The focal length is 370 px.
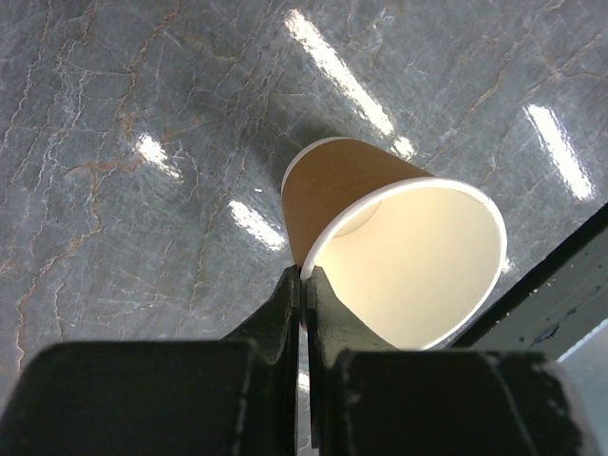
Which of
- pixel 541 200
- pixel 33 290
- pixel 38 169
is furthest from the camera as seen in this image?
pixel 541 200

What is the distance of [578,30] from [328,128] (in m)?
0.17

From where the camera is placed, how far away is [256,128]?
208 millimetres

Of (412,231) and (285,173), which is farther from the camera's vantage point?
(285,173)

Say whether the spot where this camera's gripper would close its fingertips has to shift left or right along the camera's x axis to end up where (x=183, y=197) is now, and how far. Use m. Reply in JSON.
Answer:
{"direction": "left", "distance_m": 0.071}

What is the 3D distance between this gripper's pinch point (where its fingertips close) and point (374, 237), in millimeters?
76

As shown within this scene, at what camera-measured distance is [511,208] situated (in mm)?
287

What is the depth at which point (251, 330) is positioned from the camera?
0.281 ft

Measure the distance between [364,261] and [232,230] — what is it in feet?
0.28

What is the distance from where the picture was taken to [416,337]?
16.9 centimetres

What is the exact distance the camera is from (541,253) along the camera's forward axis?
32.0 centimetres

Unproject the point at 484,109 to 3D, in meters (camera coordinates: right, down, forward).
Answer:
(0.114, -0.078, 0.242)

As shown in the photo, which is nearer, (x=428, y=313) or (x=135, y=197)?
(x=428, y=313)

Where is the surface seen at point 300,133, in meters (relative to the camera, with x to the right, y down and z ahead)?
(-0.005, -0.056, 0.216)

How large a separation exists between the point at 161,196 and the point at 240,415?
195mm

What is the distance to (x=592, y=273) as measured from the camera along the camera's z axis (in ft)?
1.14

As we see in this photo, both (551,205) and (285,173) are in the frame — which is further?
(551,205)

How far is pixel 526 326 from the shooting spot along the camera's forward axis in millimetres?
358

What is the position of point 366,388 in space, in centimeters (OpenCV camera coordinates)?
(0.5, 1.4, 3.2)

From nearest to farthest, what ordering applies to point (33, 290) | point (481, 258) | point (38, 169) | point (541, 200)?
1. point (481, 258)
2. point (38, 169)
3. point (33, 290)
4. point (541, 200)

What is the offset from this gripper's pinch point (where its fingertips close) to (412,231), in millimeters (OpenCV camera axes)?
(55, -18, 44)

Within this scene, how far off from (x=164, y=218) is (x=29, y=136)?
7.5 centimetres

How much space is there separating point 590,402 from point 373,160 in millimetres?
512

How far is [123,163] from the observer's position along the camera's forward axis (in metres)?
0.20

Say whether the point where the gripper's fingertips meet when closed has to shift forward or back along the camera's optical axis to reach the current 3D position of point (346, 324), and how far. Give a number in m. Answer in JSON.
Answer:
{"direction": "back", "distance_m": 0.061}

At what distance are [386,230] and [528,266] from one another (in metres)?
0.19

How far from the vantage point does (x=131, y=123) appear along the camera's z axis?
0.19m
